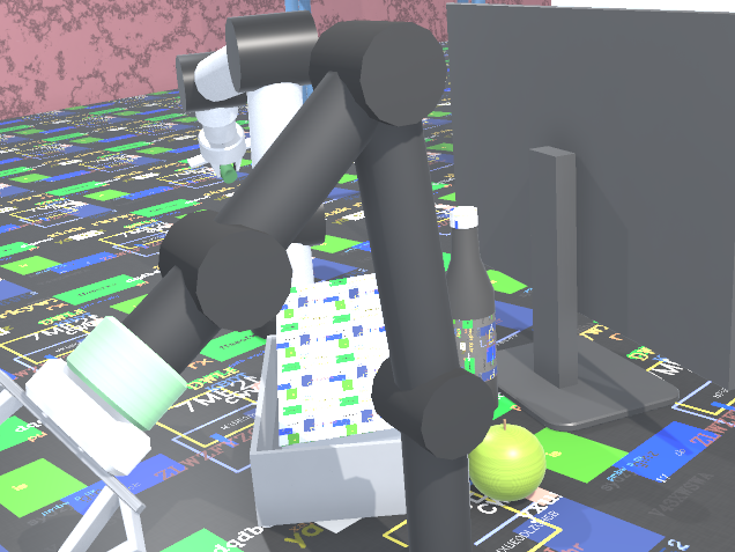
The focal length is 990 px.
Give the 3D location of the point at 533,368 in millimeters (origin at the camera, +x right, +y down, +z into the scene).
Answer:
(200, 112, 1202)

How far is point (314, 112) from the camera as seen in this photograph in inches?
24.94

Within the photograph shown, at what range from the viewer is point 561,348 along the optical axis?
44.46 inches

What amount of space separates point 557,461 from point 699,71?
40.2 cm

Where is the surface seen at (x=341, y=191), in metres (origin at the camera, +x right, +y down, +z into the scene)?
(-0.058, -0.188, 2.215)

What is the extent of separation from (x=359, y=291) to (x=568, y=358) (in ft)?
0.846

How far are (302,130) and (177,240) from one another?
0.351 feet

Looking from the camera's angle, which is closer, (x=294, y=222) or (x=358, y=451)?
(x=294, y=222)

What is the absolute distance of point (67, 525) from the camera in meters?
0.956

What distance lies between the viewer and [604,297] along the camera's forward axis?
1.070 metres

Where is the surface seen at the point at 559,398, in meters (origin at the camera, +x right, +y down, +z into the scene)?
(0.216, 0.138, 1.119)

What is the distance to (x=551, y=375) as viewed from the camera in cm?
115.4

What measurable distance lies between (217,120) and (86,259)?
1.310 feet

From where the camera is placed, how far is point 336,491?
3.026 feet

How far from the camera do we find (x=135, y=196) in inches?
91.74

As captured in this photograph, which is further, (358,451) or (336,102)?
(358,451)

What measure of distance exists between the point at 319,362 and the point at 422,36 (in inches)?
17.81

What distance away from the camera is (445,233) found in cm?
183.2

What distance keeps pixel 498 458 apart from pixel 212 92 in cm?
84.7

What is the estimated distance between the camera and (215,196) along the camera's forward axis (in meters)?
2.267

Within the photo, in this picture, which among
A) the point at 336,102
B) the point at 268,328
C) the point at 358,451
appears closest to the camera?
the point at 336,102

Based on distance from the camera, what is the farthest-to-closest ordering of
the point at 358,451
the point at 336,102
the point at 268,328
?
the point at 268,328
the point at 358,451
the point at 336,102
